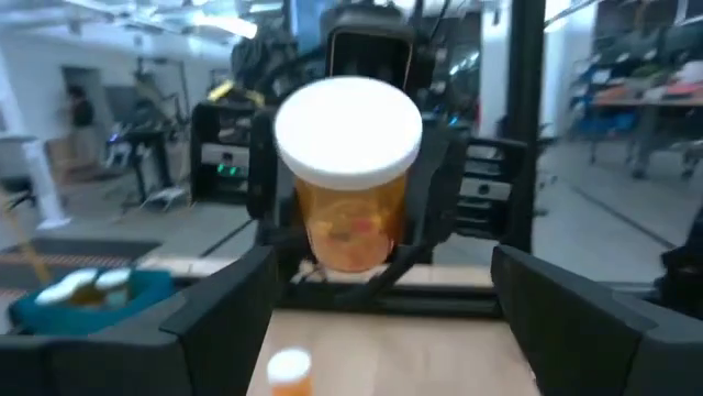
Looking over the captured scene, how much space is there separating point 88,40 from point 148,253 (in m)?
3.062

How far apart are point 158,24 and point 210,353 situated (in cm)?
549.8

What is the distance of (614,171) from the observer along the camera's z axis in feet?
14.999

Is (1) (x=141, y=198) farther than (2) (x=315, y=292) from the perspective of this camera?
Yes

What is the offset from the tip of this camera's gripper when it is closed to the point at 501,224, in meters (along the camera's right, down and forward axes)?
(0.076, -0.005, 0.099)

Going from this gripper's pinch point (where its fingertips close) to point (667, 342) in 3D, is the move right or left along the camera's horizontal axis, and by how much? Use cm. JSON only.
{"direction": "right", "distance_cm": 3.8}

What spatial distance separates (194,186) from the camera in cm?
19.9

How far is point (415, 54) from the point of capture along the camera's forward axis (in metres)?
0.200

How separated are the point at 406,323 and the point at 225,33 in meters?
5.056

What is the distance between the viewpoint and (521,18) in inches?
15.81

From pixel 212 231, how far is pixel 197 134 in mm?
3516

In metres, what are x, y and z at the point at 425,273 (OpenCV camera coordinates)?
(0.140, 0.142, 0.699)

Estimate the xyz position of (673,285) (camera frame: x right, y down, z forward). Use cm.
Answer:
(43.7, 11.5, 48.1)

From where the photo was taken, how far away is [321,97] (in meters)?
0.119

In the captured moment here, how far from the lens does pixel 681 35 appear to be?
4152mm

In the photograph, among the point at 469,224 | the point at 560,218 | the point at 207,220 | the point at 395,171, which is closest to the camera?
the point at 395,171

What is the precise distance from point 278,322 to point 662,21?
5.914 metres

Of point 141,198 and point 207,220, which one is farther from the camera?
point 141,198

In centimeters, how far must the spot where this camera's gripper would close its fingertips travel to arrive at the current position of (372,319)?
48.1

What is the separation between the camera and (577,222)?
10.271 feet

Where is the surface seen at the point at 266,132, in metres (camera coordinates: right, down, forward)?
(-0.044, -0.034, 0.178)

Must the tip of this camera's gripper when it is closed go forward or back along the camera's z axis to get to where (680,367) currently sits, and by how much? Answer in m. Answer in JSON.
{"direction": "back", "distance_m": 0.058}

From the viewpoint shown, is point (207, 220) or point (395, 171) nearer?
point (395, 171)

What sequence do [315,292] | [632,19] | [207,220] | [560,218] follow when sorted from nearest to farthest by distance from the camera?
[315,292] → [560,218] → [207,220] → [632,19]

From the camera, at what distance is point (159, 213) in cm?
410.4

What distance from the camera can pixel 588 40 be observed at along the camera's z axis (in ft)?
14.937

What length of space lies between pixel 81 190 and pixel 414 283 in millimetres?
5274
